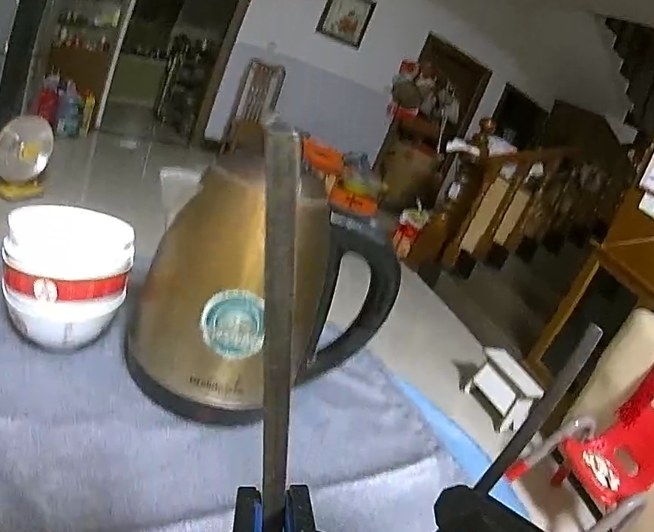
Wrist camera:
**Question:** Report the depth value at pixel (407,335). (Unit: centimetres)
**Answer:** 223.6 centimetres

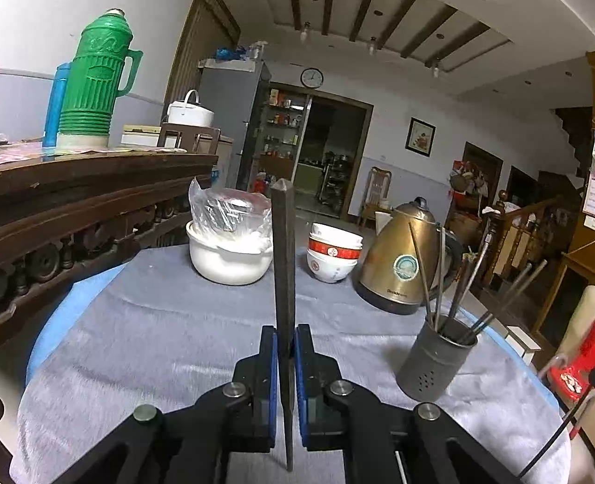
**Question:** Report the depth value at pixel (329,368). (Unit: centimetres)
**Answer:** 9.1 centimetres

